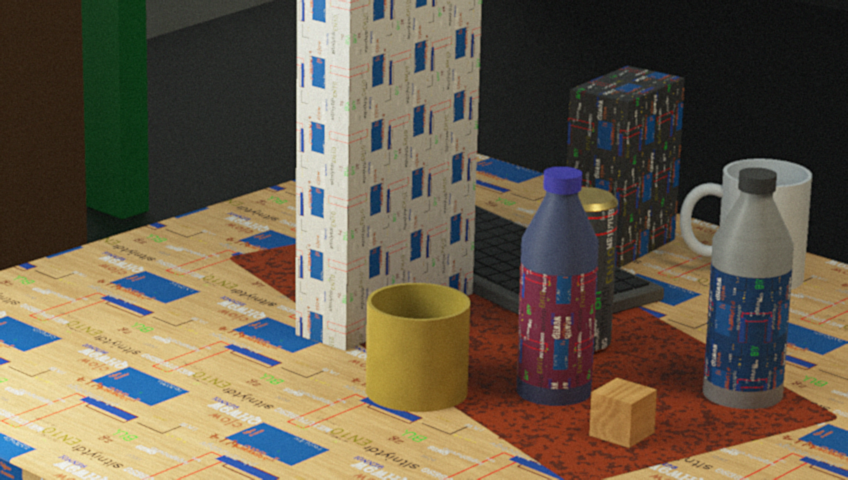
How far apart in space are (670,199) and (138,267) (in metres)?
0.500

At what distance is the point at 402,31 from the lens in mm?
2146

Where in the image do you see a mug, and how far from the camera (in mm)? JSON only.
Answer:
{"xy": [417, 347], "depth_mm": 2050}

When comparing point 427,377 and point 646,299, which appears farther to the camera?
point 646,299

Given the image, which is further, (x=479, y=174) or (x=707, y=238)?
(x=479, y=174)

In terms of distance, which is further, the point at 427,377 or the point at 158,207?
the point at 158,207

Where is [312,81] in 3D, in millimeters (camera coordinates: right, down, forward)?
(-91, -130, 2129)

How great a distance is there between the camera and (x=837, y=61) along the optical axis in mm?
5542

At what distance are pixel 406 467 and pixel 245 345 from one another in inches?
10.77

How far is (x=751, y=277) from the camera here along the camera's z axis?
80.73 inches

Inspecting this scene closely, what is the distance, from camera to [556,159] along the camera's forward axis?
191.66 inches

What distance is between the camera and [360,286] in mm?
2180

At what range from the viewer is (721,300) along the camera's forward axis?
6.789 feet

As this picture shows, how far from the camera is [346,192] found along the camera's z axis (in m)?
2.137

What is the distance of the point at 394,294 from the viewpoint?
83.23 inches

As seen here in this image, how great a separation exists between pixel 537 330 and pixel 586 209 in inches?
5.04

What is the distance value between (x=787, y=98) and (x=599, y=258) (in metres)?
3.189

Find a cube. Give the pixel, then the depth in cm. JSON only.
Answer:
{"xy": [623, 412], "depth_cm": 200.8}

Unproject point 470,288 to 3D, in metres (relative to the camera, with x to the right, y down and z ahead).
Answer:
(0.041, 0.043, 2.312)
